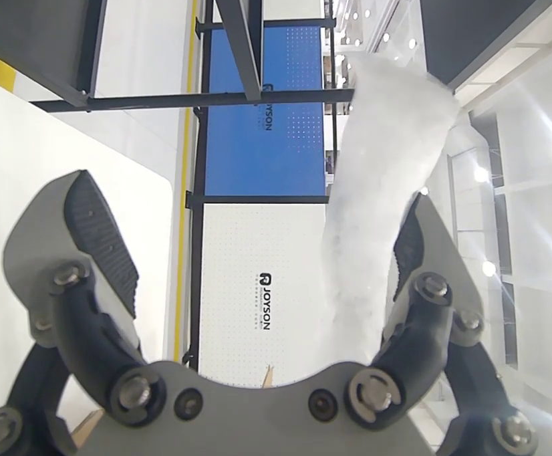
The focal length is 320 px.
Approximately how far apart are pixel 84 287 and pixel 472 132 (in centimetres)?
626.4

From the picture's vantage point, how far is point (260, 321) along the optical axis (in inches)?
96.53

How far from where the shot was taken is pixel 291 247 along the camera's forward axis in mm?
2446

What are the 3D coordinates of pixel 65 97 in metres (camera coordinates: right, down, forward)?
(-0.386, -0.235, 0.528)

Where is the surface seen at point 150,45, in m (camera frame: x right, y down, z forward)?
(-0.696, -1.002, 1.591)

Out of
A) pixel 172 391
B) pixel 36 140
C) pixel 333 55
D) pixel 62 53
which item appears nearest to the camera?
pixel 172 391

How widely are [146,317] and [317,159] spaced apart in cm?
215.3

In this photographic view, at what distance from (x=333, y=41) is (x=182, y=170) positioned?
5.134 feet

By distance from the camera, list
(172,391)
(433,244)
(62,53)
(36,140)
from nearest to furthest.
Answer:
(172,391) < (433,244) < (36,140) < (62,53)

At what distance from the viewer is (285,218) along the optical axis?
2.45 m

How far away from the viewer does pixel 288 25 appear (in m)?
2.36

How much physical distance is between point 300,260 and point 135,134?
1.45m

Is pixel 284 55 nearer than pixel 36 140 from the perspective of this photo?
No

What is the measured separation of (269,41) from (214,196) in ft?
4.34

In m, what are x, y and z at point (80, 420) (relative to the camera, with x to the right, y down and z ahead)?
(-0.185, 0.183, 0.310)

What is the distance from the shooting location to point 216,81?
2.50 m

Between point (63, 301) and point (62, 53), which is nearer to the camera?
point (63, 301)

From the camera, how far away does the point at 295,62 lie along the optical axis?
2.38 m

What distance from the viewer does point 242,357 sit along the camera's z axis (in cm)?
245.5

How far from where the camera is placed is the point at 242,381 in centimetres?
245.6

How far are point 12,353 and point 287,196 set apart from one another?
7.434ft

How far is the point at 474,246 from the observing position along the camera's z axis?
547.3 centimetres

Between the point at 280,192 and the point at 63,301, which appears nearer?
the point at 63,301
